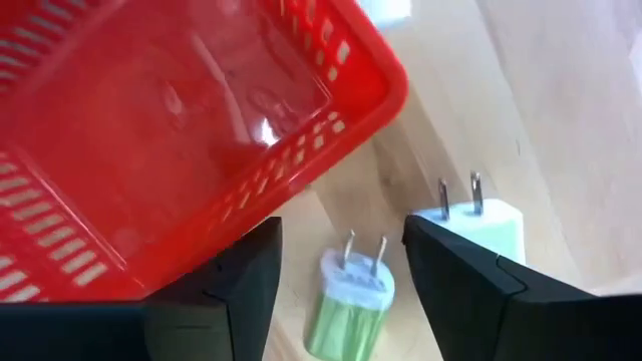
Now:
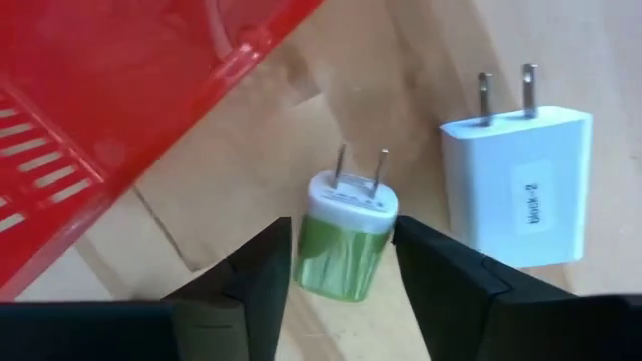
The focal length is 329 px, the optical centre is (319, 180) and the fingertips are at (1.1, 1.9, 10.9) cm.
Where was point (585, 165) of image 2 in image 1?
[522, 256]
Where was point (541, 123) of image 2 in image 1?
[488, 220]
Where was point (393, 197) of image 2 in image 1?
[390, 277]
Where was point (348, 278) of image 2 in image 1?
[351, 346]
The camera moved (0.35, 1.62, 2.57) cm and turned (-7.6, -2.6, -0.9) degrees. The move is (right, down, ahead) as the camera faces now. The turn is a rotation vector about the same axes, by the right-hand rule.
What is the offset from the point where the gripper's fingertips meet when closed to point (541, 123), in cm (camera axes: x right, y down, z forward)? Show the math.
In image 1: (488, 220)
Lens distortion: small
Corrected for the turn = (488, 220) rotated by (7.6, 2.6, 0.9) degrees = (506, 179)
Parallax in y = 179 - 123 = 56 px
Pixels from centre = 179 - 180 = -1 px
Depth = (focal length × move down - pixels from centre × move ahead) / parallax = (329 × 1.62 - (-1) × 2.57) / 56 = (532.98 - (-2.57)) / 56 = 535.55 / 56 = 9.6 cm
Right of the camera = (x - centre x) × depth / focal length = (541 - 319) × 9.6 / 329 = 6.5 cm
Down from the camera = (y - centre y) × depth / focal length = (123 - 180) × 9.6 / 329 = -1.7 cm
Offset = (right, down, depth) - fingertips = (6.5, -1.7, 9.6) - (1.1, 1.9, 10.9) = (5.4, -3.6, -1.3) cm
Between the fingers? no
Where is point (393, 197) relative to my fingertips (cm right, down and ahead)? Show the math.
In image 1: (390, 277)
Lens distortion: small
Corrected for the turn = (390, 277) rotated by (7.6, 2.6, 0.9) degrees = (402, 233)
Parallax in y = 233 - 197 = 36 px
Pixels from centre = 233 - 180 = 53 px
Depth = (focal length × move down - pixels from centre × move ahead) / parallax = (329 × 1.62 - 53 × 2.57) / 36 = (532.98 - 136.21) / 36 = 396.77 / 36 = 11.0 cm
Right of the camera = (x - centre x) × depth / focal length = (393 - 319) × 11.0 / 329 = 2.5 cm
Down from the camera = (y - centre y) × depth / focal length = (197 - 180) × 11.0 / 329 = 0.6 cm
Offset = (right, down, depth) - fingertips = (2.5, 0.6, 11.0) - (1.1, 1.9, 10.9) = (1.4, -1.3, 0.1) cm
Between the fingers? maybe
